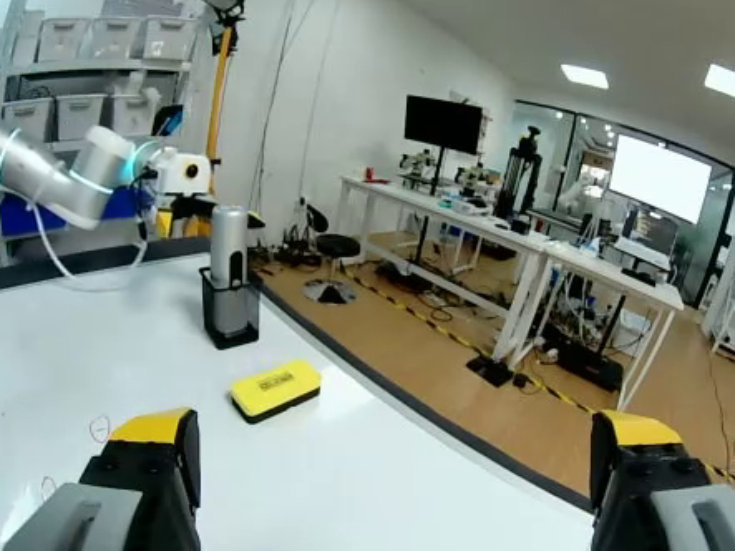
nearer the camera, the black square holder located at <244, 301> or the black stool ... The black square holder.
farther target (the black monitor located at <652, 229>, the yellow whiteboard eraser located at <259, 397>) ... The black monitor.
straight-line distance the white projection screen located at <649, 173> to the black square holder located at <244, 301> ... 2.07 meters.
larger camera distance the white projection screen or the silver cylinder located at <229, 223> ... The white projection screen.
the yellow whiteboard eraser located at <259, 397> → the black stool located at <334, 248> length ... 1.83 meters.
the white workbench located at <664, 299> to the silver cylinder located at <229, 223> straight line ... 1.72 meters.
